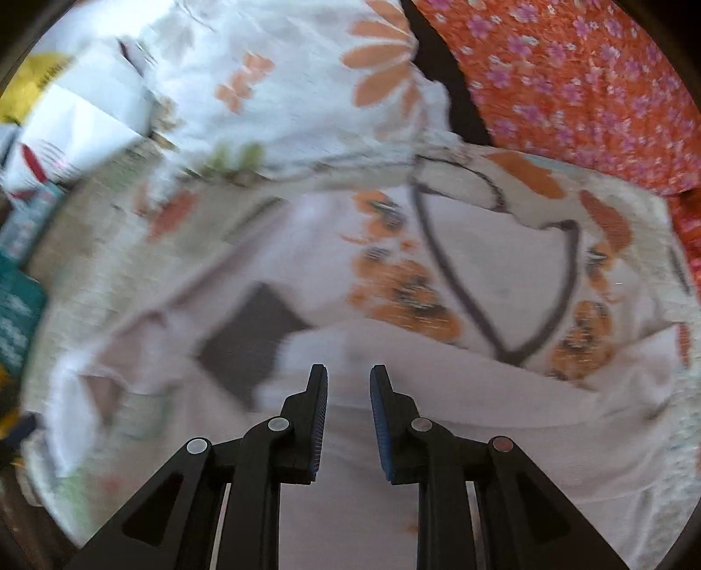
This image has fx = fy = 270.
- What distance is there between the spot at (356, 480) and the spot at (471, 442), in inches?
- 3.7 inches
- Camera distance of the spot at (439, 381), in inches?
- 5.8 inches
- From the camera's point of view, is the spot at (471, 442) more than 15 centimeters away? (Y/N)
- N
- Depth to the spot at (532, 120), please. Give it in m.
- 0.247 meters
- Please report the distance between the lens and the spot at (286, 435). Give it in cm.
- 7.3 centimeters
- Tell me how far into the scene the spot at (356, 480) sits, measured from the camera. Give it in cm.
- 13.3 centimeters
